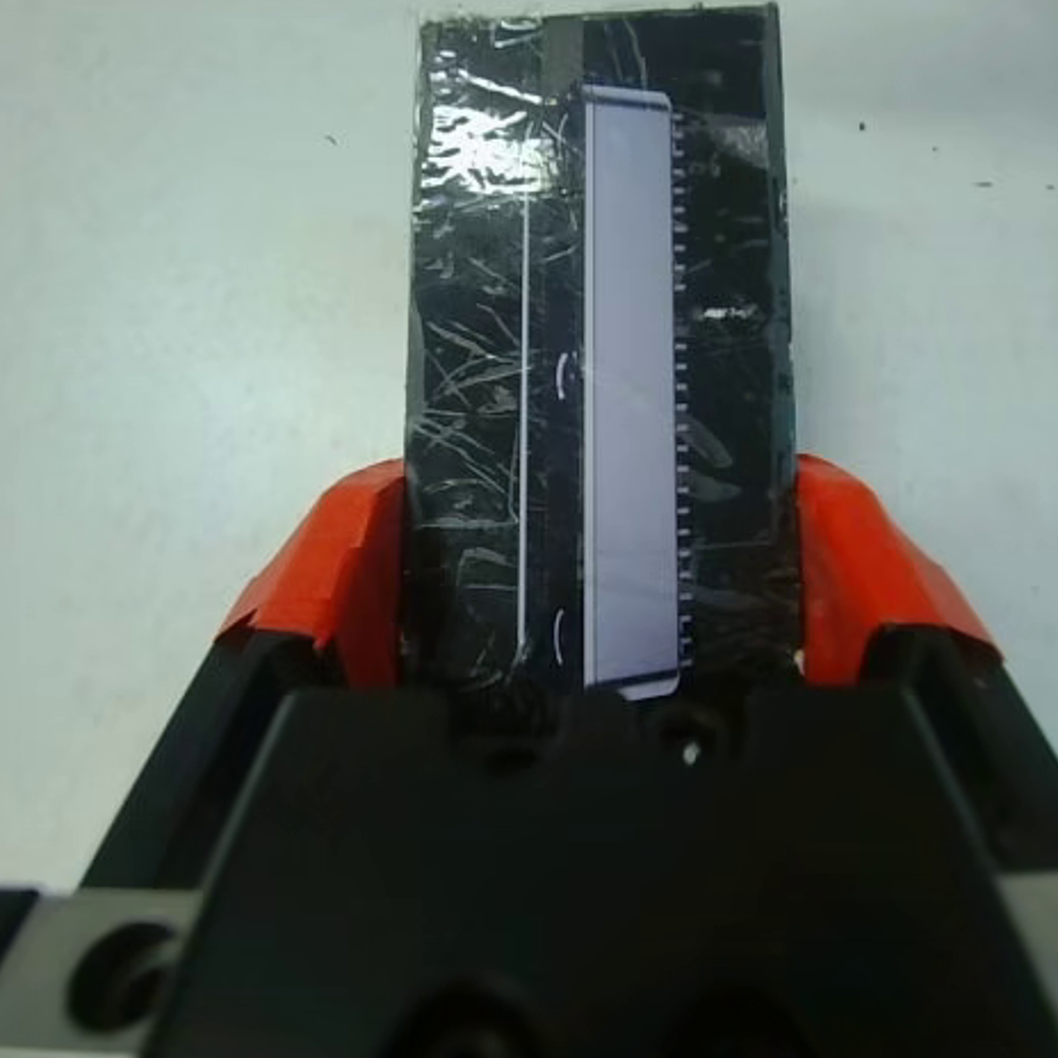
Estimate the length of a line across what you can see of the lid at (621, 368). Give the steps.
Real span ≈ 6.1 cm
Edge pixels: (410, 376), (790, 363)
Span in the image = √((790 − 410)² + (376 − 363)²) = 380 px
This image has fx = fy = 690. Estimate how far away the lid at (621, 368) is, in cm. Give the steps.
Depth = focal length × real span / span in the image = 690 × 6.1 / 380 = 11.1 cm
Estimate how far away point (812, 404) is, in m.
0.147
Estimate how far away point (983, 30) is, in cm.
18.7
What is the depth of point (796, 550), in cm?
10.5
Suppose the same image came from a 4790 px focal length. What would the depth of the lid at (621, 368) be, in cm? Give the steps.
Depth = focal length × real span / span in the image = 4790 × 6.1 / 380 = 76.9 cm
